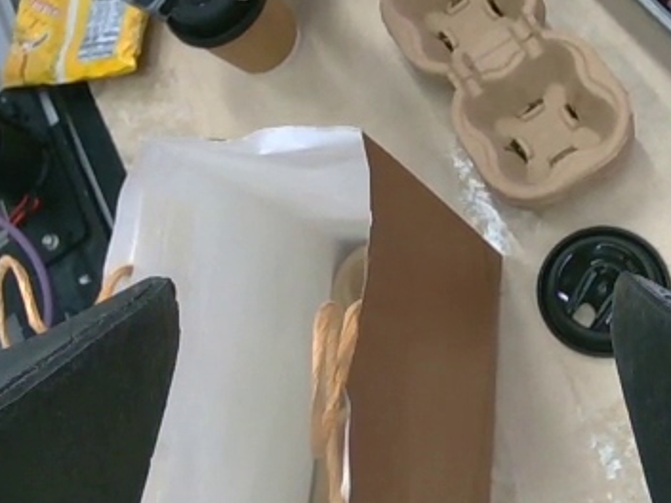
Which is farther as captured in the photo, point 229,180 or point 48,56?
point 48,56

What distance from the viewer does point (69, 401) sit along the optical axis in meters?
0.106

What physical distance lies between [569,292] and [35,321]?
0.446 m

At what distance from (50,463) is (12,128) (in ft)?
2.136

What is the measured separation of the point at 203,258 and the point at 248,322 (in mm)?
64

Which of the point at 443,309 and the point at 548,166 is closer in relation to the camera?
the point at 443,309

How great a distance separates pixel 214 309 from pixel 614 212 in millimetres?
287

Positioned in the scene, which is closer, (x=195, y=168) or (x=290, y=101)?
(x=195, y=168)

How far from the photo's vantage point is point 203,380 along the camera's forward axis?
1.288ft

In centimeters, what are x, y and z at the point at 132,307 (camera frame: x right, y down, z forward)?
(-3.4, 0.9, 13.0)

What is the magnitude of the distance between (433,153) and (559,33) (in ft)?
0.458

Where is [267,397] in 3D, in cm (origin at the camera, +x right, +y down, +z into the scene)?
(-4.0, 8.7, 46.2)

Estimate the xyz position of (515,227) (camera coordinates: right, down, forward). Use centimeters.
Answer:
(13.1, -1.8, 53.8)

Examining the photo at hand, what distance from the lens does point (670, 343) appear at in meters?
0.115

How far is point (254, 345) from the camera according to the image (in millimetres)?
443

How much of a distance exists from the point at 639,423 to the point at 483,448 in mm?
369

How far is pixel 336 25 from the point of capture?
637mm

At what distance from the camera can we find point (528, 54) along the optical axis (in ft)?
1.605

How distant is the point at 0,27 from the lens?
79.9 centimetres

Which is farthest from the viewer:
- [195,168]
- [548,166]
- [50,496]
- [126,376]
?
[548,166]

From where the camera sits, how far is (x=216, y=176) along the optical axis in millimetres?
382

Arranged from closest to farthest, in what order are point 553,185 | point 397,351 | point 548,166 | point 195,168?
point 397,351, point 195,168, point 553,185, point 548,166

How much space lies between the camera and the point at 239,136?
0.653 metres
